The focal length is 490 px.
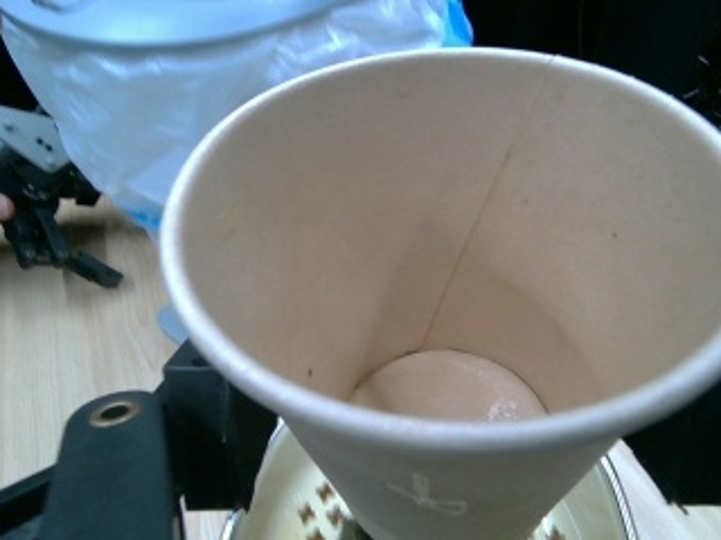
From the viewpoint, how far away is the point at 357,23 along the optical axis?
0.220 meters

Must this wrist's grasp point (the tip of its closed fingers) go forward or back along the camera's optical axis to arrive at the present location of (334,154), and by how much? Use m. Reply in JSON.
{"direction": "back", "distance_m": 0.018}

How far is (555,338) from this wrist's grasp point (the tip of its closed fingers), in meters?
0.034

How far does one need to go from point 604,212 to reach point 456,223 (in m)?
0.039

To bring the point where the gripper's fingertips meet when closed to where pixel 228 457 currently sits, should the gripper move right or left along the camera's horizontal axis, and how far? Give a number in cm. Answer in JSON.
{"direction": "left", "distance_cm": 3.6}

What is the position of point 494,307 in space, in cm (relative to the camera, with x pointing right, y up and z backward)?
(3.8, -1.0, -13.6)

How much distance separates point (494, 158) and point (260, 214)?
0.160 ft

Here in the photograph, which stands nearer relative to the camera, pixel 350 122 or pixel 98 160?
pixel 350 122

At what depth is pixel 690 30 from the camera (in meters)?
1.350

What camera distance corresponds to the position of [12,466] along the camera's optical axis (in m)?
0.339

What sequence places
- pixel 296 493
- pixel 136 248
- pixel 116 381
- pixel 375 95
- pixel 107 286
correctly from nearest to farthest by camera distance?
pixel 375 95 < pixel 296 493 < pixel 116 381 < pixel 107 286 < pixel 136 248

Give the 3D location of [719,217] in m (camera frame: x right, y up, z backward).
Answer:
(0.048, 0.007, -0.061)

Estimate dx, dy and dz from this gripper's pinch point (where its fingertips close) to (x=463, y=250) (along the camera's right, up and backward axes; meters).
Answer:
(0.010, 0.011, -0.015)

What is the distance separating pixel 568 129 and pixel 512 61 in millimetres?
16

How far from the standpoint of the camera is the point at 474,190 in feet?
0.356

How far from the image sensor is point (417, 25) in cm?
23.9

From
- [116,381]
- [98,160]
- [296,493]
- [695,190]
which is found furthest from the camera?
[116,381]

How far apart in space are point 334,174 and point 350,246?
0.022m

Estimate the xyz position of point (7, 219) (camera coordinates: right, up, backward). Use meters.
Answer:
(-0.282, 0.041, -0.410)

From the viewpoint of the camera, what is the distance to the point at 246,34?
0.199 meters

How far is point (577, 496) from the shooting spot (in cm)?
18.3

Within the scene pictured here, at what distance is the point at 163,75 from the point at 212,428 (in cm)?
17.2

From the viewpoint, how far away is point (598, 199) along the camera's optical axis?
8.6 cm

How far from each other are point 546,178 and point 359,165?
3.7 centimetres

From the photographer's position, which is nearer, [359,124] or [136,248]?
[359,124]

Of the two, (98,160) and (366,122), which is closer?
(366,122)

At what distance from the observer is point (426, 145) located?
0.326ft
